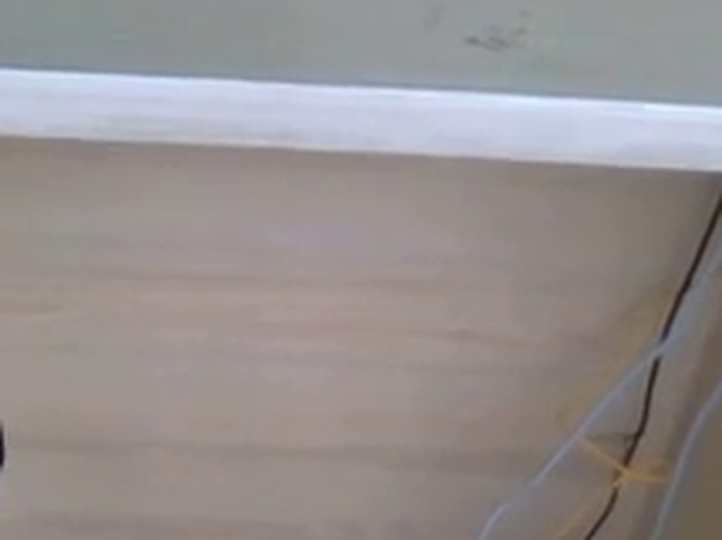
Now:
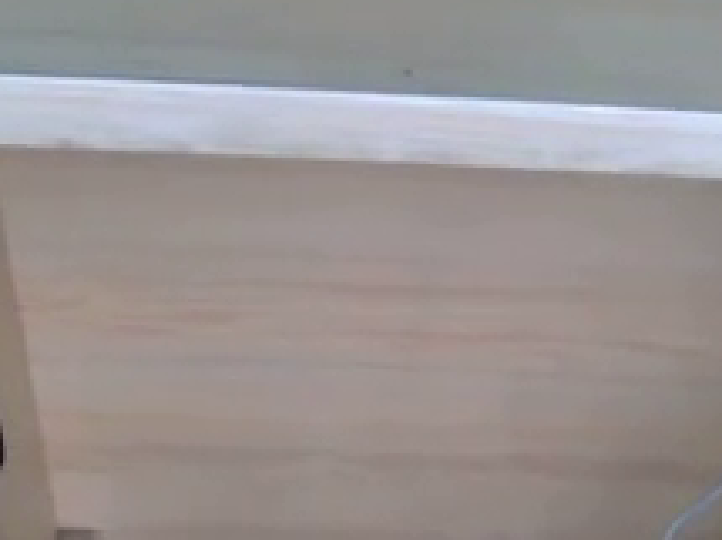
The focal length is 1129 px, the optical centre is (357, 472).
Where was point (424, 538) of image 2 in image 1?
[272, 529]
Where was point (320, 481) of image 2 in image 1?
[159, 470]
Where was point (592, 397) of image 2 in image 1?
[418, 387]
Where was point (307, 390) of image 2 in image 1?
[130, 379]
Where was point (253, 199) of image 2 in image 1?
[45, 186]
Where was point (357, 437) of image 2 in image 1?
[188, 426]
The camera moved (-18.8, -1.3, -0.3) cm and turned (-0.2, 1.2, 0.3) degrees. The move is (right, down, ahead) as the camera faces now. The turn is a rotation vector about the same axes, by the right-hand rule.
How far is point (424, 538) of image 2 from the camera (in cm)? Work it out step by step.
Same point in image 1: (272, 529)
Lens distortion: small
Without the rotation = (272, 529) rotated by (0.2, -1.2, -0.3) degrees = (248, 526)
Disparity in x = 248 - 424 = -176 px
Pixels from centre = 248 - 357 = -109 px
Depth = (focal length · move right - pixels from centre · move ahead) / disparity = (1129 · (-18.8) - (-109) · (-0.3)) / (-176) = (-21225.2 - 32.7) / (-176) = -21257.9 / (-176) = 120.8 cm
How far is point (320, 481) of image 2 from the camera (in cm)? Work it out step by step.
Same point in image 1: (159, 470)
Lens distortion: small
Without the rotation = (159, 470) rotated by (0.2, -1.2, -0.3) degrees = (135, 467)
Disparity in x = 135 - 320 = -185 px
Pixels from centre = 135 - 357 = -222 px
Depth = (focal length · move right - pixels from centre · move ahead) / disparity = (1129 · (-18.8) - (-222) · (-0.3)) / (-185) = (-21225.2 - 66.6) / (-185) = -21291.8 / (-185) = 115.1 cm
